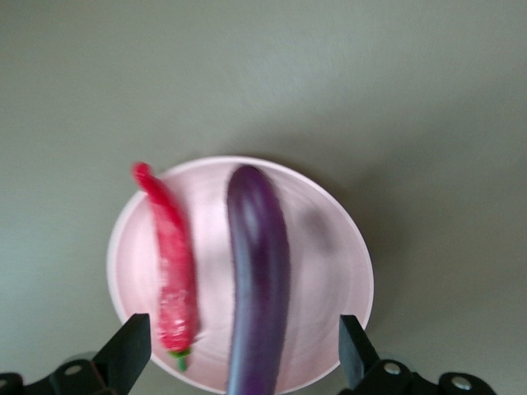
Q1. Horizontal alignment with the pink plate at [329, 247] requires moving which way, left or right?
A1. Should be right.

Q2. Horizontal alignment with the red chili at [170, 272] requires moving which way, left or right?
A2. Should be left.

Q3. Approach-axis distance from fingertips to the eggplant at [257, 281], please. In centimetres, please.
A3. It's 4.4 cm.

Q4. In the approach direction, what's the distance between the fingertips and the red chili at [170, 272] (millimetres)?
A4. Still 73 mm.

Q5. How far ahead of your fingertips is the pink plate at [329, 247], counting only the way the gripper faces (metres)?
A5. 0.073 m or so.

